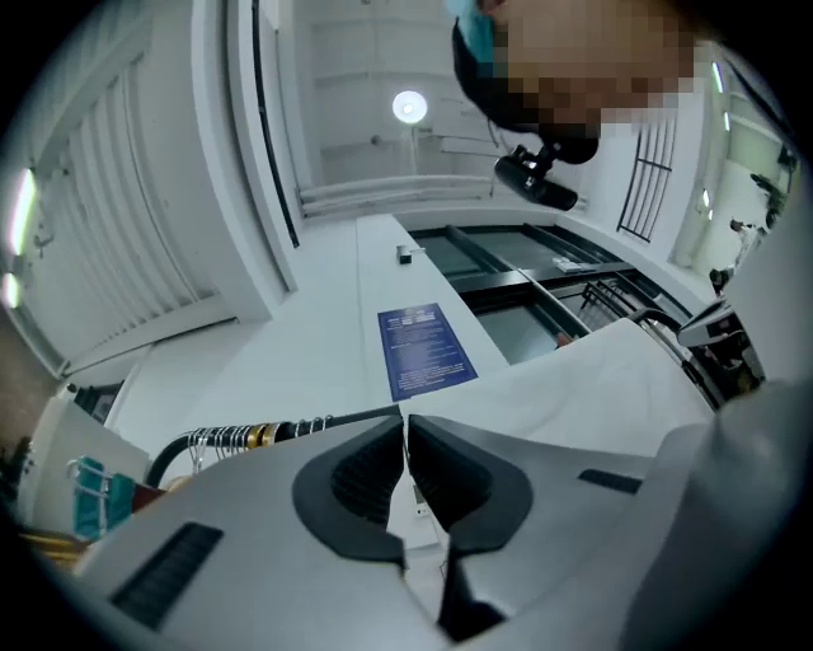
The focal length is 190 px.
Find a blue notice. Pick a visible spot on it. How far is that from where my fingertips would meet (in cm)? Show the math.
Where the fingertips would meet: pixel (418, 410), depth ≈ 11.0 cm
Blue notice: pixel (424, 356), depth ≈ 70.2 cm
Forward = object depth − fingertip depth = 70.2 − 11.0 = 59.2 cm
Right of the fingertips ≈ 6.6 cm
Down from the fingertips ≈ 7.5 cm
Straight-line distance = √(forward² + right² + down²) = √(59.2² + 6.6² + 7.5²) = 60.0 cm
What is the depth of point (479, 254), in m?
2.334
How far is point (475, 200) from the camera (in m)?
3.299
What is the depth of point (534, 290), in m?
1.549
